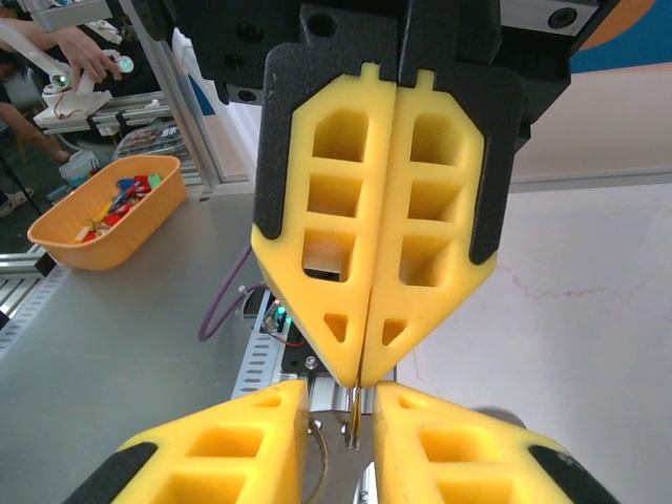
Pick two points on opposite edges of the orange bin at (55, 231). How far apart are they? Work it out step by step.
Actual size ≈ 24.2 cm
Edges: (56, 259), (179, 163)
Apparent size = √((179 − 56)² + (259 − 163)²) = 156 px
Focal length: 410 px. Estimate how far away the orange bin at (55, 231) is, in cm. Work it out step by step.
Distance = focal length × actual size ÷ apparent size = 410 × 24.2 ÷ 156 = 63.6 cm
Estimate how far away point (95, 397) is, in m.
0.462
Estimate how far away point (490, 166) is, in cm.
8.2
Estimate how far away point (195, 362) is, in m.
0.476
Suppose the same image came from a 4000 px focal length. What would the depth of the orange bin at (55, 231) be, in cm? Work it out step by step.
Distance = focal length × actual size ÷ apparent size = 4000 × 24.2 ÷ 156 = 620.5 cm
